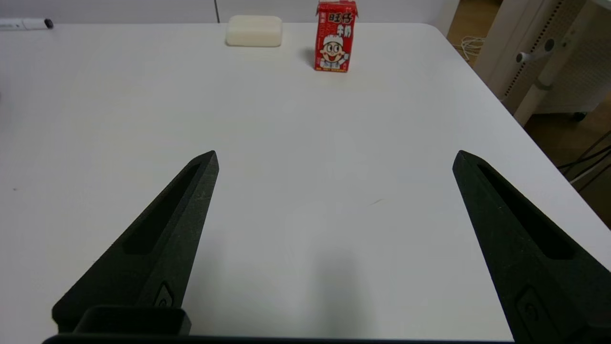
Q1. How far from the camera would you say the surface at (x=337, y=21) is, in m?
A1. 0.412m.

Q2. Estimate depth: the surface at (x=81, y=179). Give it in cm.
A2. It's roughly 29.5cm from the lens.

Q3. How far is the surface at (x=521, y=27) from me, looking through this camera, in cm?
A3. 105.2cm from the camera.

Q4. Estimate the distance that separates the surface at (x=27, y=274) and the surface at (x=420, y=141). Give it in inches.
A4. Somewhere around 14.9in.

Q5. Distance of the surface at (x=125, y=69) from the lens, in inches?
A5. Estimated at 17.7in.

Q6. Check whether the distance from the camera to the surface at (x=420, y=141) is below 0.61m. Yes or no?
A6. Yes.

